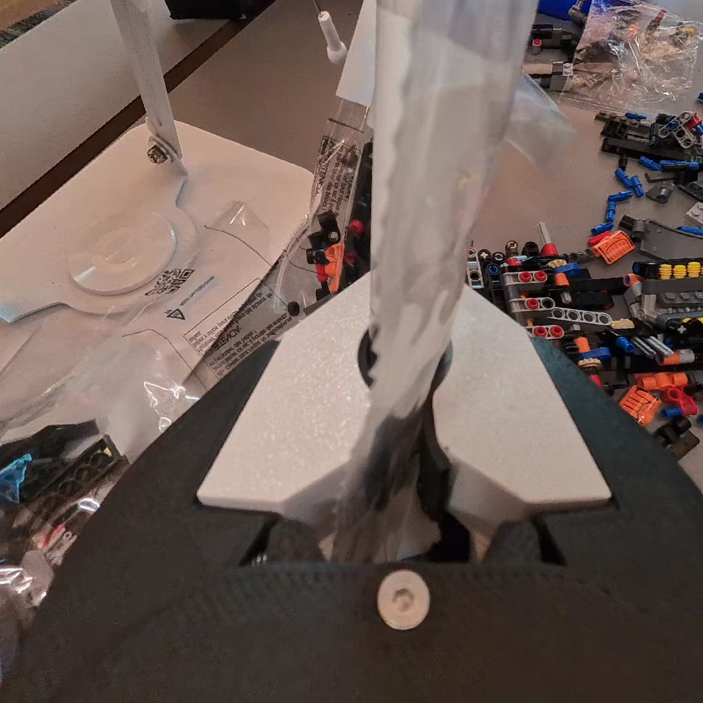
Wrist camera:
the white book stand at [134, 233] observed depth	284 mm
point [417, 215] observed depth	60 mm
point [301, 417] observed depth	80 mm
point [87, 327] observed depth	268 mm
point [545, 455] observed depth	68 mm
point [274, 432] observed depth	78 mm
